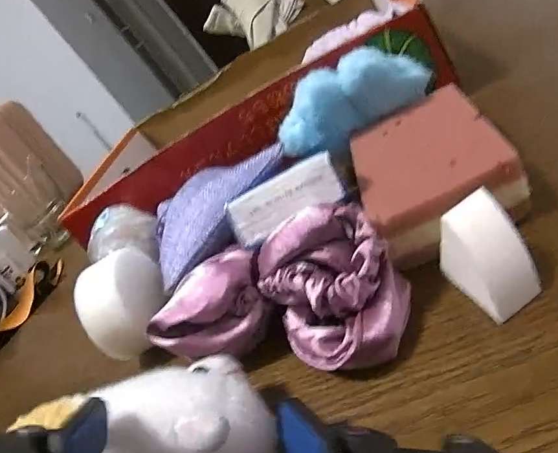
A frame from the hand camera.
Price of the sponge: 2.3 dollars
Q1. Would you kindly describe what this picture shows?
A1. A group of soft items, including shiny bunched fabric, a fluffy item, a white wedge and a two-layered block, sits on a wooden surface in front of a red box, with a white plush toy in the foreground.

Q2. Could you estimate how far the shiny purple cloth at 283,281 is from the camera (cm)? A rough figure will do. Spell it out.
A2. Nineteen centimetres

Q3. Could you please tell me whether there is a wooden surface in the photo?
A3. Yes, there is.

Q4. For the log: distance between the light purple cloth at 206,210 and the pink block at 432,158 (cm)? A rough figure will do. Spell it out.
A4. Twelve centimetres

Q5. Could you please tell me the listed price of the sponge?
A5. The sponge is listed at 2.3 dollars.

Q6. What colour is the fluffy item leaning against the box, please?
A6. The fluffy item is light blue.

